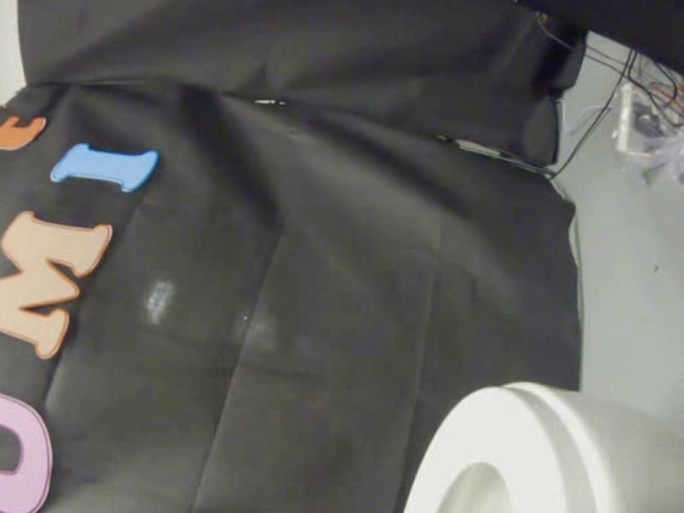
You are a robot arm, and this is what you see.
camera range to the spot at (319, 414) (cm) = 67.3
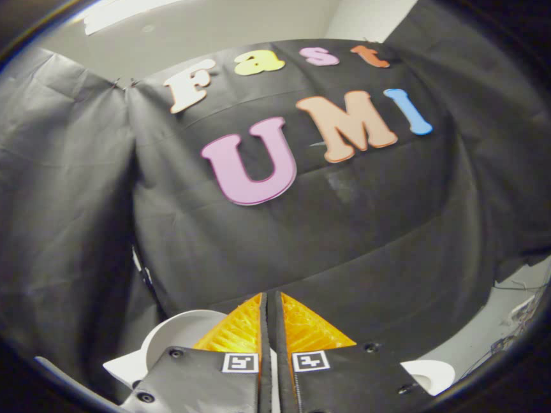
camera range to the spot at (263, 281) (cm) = 58.4
